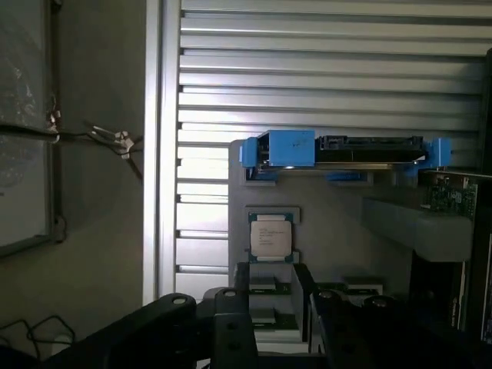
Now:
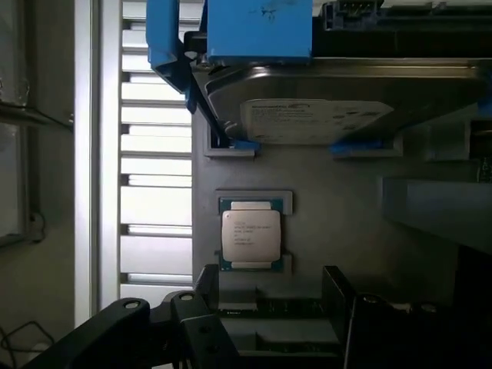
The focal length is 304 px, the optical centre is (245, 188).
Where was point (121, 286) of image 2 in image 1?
[176, 275]
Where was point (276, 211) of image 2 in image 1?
[288, 221]
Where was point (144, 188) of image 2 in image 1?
[193, 204]
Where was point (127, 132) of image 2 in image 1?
[180, 164]
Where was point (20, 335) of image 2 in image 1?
[44, 327]
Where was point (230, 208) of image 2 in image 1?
[256, 219]
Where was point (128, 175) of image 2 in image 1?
[180, 195]
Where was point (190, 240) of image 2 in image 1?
[226, 241]
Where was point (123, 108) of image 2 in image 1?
[179, 148]
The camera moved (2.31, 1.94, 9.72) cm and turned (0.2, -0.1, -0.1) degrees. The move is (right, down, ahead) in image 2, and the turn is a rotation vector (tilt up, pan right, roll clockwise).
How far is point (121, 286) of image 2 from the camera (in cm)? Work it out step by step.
Match in image 1: (176, 275)
Lens distortion: small
Without the rotation = (176, 275) rotated by (-0.2, 0.1, 0.1) degrees = (176, 276)
Shift in x = 176 - 121 = 55 px
Pixels from centre = 176 - 245 = -69 px
Depth = (focal length * move right - pixels from centre * move ahead) / shift = (304 * 2.31 - (-69) * 9.72) / 55 = (702.24 - (-670.68)) / 55 = 1372.92 / 55 = 25.0 cm
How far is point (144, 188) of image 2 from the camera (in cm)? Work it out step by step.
Match in image 1: (193, 204)
Lens distortion: small
Without the rotation = (193, 204) rotated by (-0.2, 0.1, 0.1) degrees = (194, 205)
Shift in x = 194 - 144 = 50 px
Pixels from centre = 194 - 245 = -51 px
Depth = (focal length * move right - pixels from centre * move ahead) / shift = (304 * 2.31 - (-51) * 9.72) / 50 = (702.24 - (-495.72)) / 50 = 1197.96 / 50 = 24.0 cm
